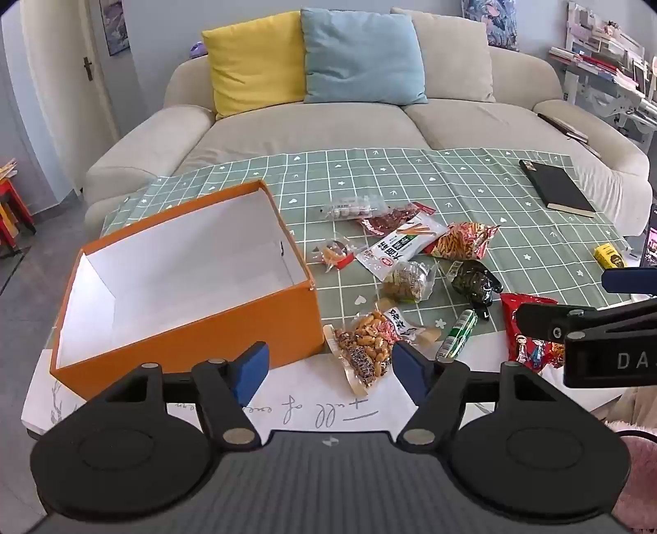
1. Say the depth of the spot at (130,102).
1.976 meters.
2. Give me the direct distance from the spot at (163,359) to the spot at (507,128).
1.059 meters.
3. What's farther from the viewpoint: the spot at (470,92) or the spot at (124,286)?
The spot at (470,92).
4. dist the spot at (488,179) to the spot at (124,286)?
0.732 meters.
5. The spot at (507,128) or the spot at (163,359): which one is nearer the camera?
The spot at (163,359).
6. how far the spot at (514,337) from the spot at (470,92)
1.106 meters.
